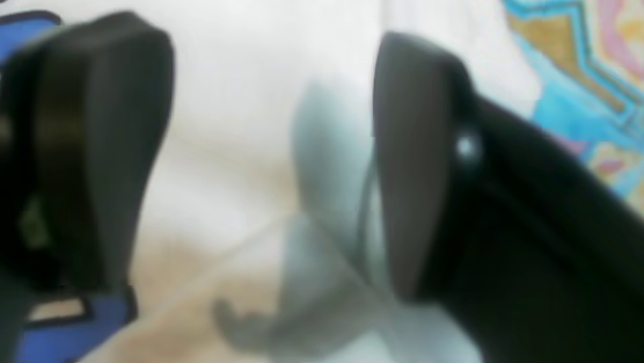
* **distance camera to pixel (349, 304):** 215 millimeters
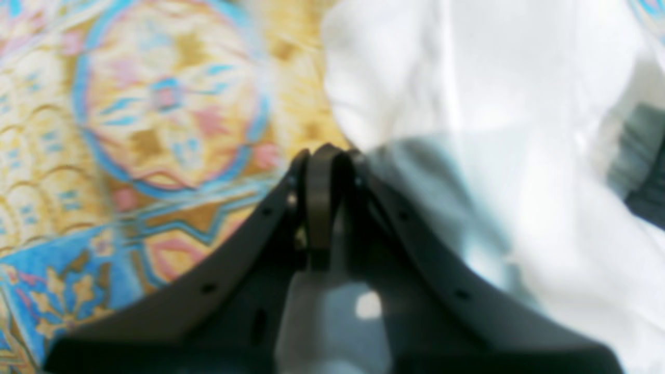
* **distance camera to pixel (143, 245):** 131 millimeters
